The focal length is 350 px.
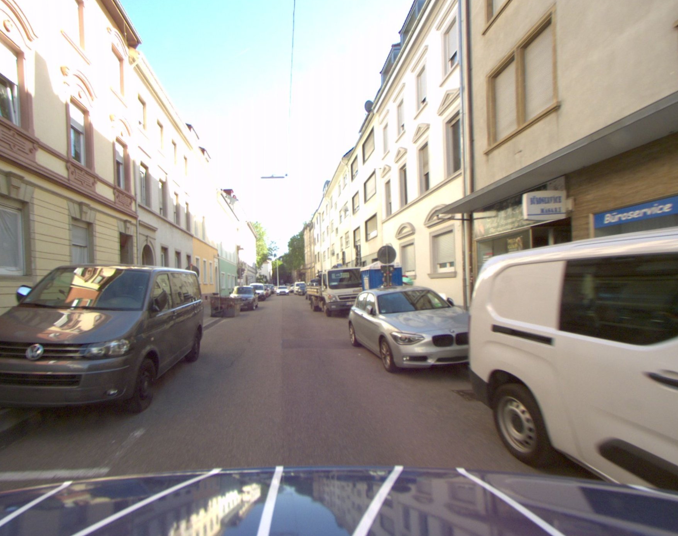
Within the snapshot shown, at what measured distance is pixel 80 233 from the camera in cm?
955

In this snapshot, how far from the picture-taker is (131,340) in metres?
3.79

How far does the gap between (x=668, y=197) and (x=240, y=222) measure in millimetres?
42797

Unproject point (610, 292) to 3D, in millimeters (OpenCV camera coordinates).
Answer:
(1576, 160, 2422)

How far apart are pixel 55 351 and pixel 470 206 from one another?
1014 centimetres

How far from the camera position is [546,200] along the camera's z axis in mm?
8073

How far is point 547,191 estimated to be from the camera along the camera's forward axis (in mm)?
8870

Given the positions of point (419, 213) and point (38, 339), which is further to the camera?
point (419, 213)

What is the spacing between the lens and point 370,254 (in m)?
25.1

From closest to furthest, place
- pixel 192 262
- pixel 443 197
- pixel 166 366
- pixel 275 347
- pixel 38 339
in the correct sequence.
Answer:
1. pixel 38 339
2. pixel 166 366
3. pixel 275 347
4. pixel 443 197
5. pixel 192 262

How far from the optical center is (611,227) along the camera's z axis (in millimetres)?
7384

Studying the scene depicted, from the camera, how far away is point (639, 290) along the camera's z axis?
2.27 metres

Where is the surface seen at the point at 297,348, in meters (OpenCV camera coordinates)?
(-1.16, 2.10, 9.06)

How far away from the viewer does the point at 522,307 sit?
312cm

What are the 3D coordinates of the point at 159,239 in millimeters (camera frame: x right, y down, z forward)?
(-8675, -1361, 15706)

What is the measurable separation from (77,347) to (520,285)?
4.33 meters

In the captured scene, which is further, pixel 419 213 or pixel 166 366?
pixel 419 213

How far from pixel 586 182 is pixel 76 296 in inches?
376

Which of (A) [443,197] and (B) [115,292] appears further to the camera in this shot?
(A) [443,197]

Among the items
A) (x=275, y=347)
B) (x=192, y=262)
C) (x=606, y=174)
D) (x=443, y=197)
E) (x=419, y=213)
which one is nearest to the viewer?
(x=606, y=174)

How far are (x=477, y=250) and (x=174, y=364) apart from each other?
9.54 meters

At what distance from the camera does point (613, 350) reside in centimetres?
381

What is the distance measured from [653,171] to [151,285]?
8.04 metres
